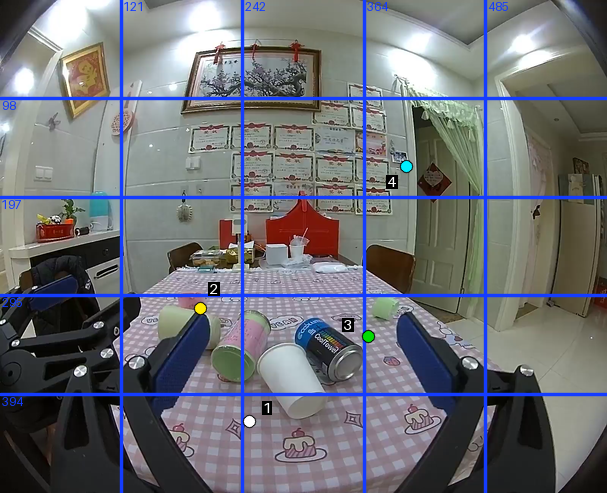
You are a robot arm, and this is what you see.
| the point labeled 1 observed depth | 22.6 centimeters. |
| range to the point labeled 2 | 47.4 centimeters. |
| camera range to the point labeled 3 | 44.9 centimeters. |
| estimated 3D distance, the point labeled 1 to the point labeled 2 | 30.5 centimeters. |
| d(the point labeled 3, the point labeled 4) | 150.9 centimeters. |
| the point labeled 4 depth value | 155.7 centimeters. |
